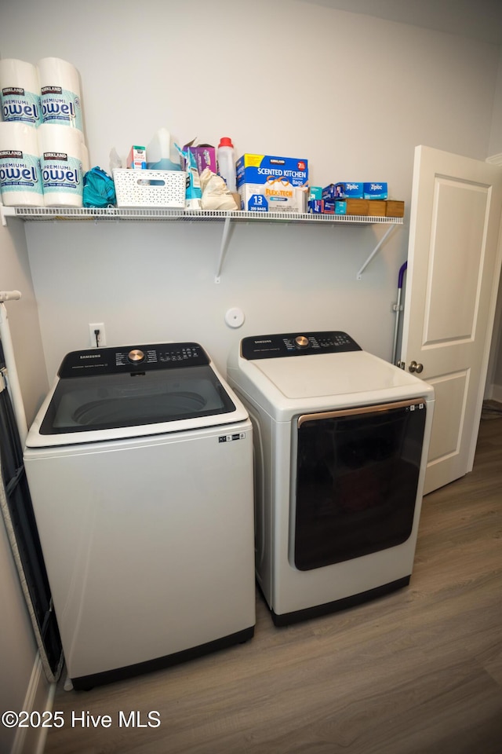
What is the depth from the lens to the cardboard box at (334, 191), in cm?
173.9
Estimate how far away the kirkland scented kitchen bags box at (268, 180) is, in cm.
158.7
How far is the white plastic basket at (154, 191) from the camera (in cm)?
137.0
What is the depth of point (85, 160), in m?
1.389
